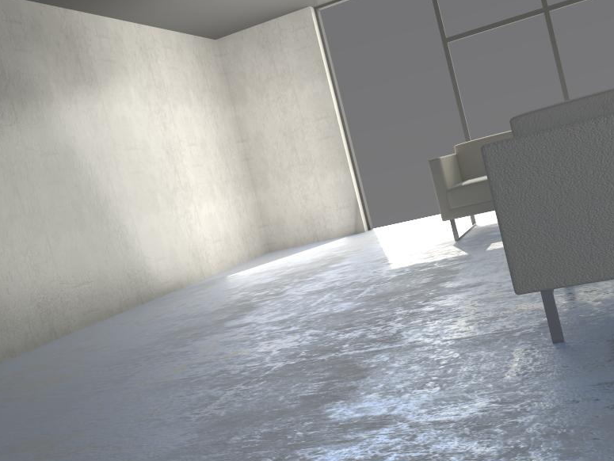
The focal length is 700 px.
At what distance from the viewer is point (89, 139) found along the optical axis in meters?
5.68

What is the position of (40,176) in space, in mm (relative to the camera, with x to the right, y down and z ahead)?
(-1927, -393, 5119)

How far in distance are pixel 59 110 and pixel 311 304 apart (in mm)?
2905

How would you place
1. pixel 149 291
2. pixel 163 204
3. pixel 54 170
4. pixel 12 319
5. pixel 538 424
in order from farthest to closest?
pixel 163 204, pixel 149 291, pixel 54 170, pixel 12 319, pixel 538 424

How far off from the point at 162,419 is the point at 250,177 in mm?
5941

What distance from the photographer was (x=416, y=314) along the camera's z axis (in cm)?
283

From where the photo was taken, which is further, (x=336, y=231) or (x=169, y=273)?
(x=336, y=231)

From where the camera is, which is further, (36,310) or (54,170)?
(54,170)

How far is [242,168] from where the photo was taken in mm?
7920

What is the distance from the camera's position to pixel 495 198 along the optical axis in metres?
1.97

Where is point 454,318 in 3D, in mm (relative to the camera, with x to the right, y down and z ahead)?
(545, 323, 2592)

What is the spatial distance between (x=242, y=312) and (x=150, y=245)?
2323 mm

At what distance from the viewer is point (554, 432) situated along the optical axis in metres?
1.40

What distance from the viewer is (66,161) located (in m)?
5.40

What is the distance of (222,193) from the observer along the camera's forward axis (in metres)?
7.41

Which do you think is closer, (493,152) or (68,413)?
(493,152)

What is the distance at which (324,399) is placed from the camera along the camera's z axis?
201cm

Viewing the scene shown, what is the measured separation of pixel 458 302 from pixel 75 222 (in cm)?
346

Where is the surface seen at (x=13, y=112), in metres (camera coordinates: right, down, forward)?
(-2.08, -0.84, 5.01)

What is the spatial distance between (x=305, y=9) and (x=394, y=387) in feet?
20.4

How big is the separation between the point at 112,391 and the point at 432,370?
1.40m

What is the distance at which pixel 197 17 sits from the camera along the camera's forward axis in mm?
6878

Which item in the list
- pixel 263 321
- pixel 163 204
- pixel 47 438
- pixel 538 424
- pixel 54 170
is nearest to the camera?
pixel 538 424
